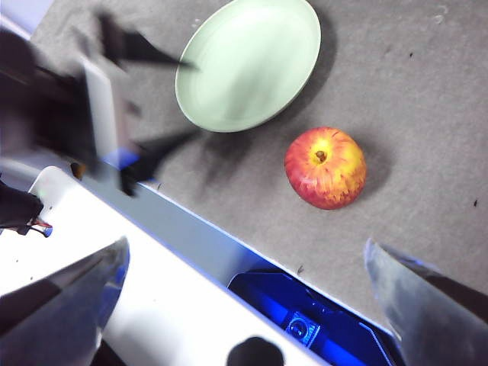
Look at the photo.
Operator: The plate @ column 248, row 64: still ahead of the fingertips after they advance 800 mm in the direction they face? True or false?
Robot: False
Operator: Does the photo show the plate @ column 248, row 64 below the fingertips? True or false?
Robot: False.
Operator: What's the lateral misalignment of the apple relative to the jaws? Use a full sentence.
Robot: The left/right gap between the gripper fingers and the apple measures 64 mm right.
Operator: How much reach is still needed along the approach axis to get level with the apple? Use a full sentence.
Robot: Depth-wise, along the approach, the apple lies in front of the fingers by 158 mm.
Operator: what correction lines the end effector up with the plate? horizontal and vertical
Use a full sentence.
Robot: Centering the claw on the plate means moving it 2 mm left and 53 mm up.
